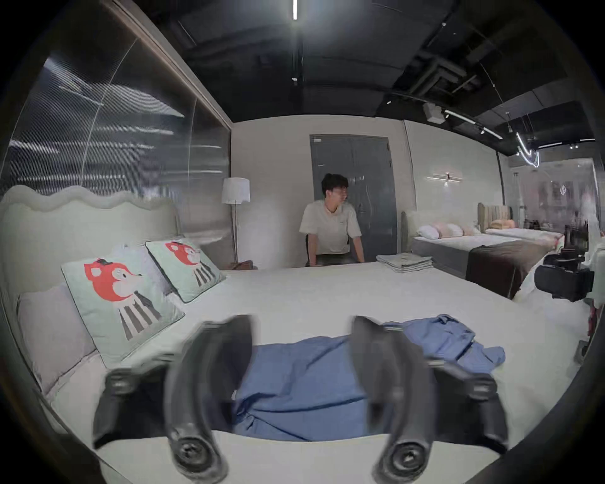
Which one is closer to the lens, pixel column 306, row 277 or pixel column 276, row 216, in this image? Pixel column 306, row 277.
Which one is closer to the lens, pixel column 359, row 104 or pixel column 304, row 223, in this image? Pixel column 304, row 223.
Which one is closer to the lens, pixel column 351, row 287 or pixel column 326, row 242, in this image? Pixel column 351, row 287.
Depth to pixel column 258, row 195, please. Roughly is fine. 9 ft.
